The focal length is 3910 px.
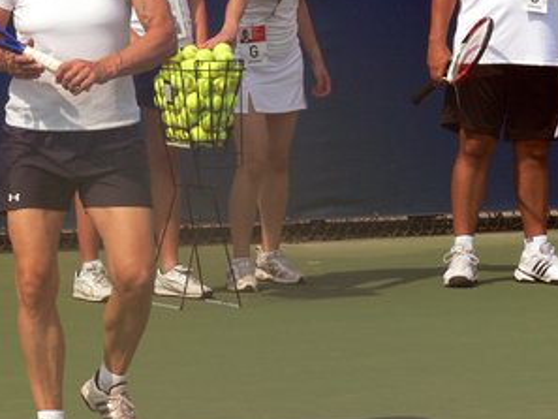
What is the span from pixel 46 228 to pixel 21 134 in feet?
1.00

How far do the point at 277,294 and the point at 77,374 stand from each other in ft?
9.73

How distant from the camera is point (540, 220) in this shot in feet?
51.8

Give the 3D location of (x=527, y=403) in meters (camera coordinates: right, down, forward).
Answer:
(0.74, 0.57, 11.62)

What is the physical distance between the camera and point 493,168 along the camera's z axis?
1837 centimetres

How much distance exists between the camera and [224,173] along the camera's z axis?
58.3ft

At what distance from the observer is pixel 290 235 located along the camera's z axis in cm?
1829

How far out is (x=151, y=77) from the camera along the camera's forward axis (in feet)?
49.6

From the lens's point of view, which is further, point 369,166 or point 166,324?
point 369,166

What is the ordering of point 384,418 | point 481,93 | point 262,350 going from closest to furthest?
point 384,418, point 262,350, point 481,93

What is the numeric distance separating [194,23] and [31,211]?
16.7 feet

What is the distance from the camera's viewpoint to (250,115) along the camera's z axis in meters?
15.4

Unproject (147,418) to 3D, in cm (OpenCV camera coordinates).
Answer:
(-38, 61, 1143)

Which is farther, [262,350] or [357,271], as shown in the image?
[357,271]

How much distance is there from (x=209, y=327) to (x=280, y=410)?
2.60 m

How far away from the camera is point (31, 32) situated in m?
10.4

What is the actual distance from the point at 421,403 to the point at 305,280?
178 inches

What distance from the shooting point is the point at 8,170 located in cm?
1037

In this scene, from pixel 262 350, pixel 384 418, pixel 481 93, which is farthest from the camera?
pixel 481 93

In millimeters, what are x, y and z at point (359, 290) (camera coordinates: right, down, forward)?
(323, 323, 15676)

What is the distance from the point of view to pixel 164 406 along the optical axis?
11708mm

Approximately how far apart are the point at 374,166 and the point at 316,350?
4935mm

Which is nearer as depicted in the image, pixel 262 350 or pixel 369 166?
pixel 262 350
